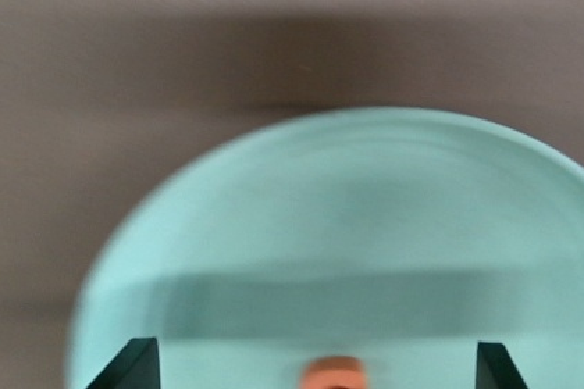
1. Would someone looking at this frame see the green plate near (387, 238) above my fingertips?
yes
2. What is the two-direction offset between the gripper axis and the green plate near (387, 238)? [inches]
right by 0.8 / up by 1.2
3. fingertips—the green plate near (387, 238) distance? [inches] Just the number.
1.7
